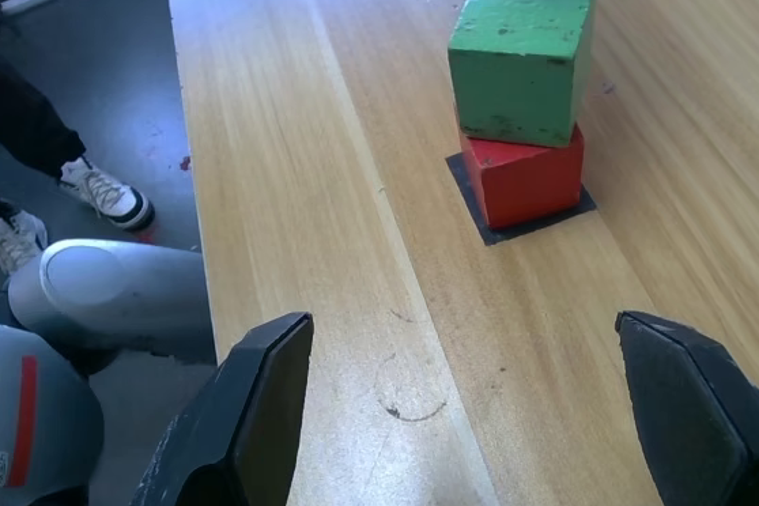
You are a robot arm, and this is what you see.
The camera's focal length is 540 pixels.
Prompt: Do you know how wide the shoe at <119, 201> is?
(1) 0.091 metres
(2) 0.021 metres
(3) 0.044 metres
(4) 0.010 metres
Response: 1

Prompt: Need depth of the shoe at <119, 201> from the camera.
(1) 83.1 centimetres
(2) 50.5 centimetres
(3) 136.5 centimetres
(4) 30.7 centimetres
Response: 3

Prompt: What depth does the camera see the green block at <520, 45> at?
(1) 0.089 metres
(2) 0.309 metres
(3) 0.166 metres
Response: 3

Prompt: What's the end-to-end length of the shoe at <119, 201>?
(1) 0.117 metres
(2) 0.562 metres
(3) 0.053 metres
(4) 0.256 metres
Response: 4

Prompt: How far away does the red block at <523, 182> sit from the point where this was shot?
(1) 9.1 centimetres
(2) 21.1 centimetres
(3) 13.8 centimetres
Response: 2

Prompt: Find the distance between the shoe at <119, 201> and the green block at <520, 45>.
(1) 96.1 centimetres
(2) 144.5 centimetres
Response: 2

